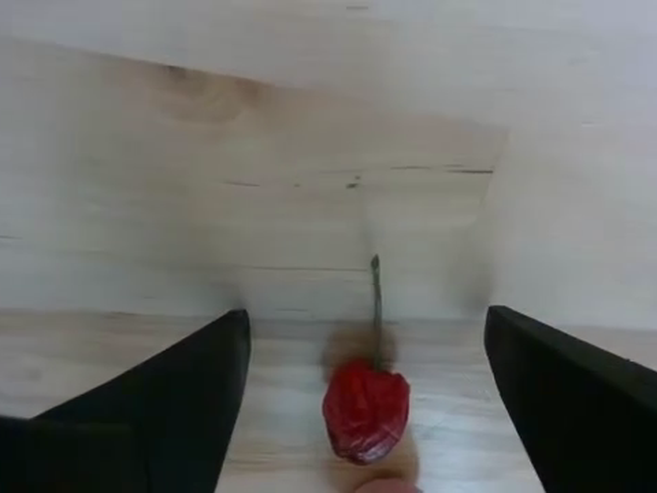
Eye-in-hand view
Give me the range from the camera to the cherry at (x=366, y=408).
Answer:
approx. 10.4 centimetres
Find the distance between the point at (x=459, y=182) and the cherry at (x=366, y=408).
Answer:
approx. 5.6 centimetres
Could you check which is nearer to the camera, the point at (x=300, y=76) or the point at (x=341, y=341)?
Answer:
the point at (x=300, y=76)
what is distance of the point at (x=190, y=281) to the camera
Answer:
approx. 9.9 centimetres
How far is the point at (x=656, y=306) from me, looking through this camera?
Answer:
approx. 11.3 centimetres
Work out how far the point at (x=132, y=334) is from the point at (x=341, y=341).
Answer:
approx. 5.1 centimetres
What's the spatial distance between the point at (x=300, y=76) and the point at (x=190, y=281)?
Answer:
approx. 5.0 centimetres
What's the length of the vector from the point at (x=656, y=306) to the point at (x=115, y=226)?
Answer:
approx. 13.1 centimetres
